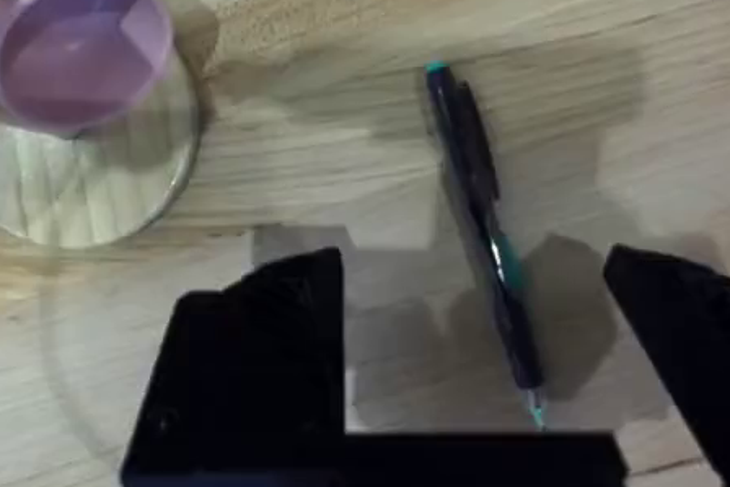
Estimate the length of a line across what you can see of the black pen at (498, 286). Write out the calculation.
Physical size ≈ 14.0 cm
Edges: (443, 63), (529, 409)
Size in pixels = √((529 - 443)² + (409 - 63)²) = 357 px
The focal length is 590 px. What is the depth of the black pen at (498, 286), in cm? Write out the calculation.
Distance from the camera = focal length × physical size / size in pixels = 590 × 14.0 / 357 = 23.1 cm
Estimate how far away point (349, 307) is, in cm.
23.8
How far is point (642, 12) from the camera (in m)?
0.23
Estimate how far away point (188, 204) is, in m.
0.24
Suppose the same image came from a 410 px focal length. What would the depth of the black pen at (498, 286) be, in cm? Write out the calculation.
Distance from the camera = focal length × physical size / size in pixels = 410 × 14.0 / 357 = 16.1 cm
